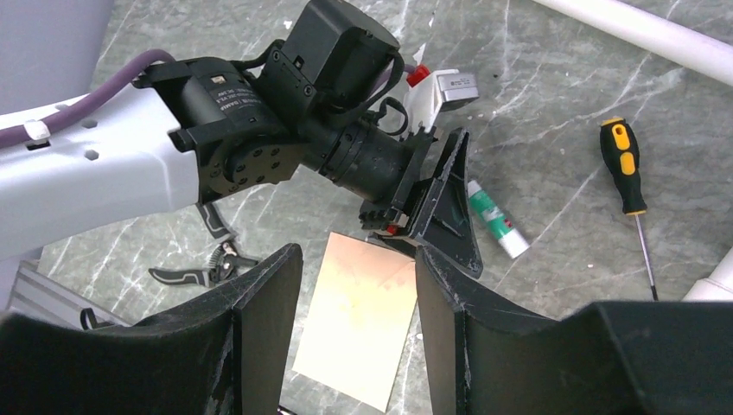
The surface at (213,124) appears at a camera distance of 20 cm.
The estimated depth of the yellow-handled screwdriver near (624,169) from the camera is 32 cm.
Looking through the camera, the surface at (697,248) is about 31 cm away.
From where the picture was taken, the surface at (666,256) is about 32 cm away.
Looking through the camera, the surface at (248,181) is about 24 cm away.
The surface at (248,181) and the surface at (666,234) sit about 35 cm from each other.
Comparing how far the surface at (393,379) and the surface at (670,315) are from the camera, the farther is the surface at (393,379).
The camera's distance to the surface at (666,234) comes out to 32 cm.
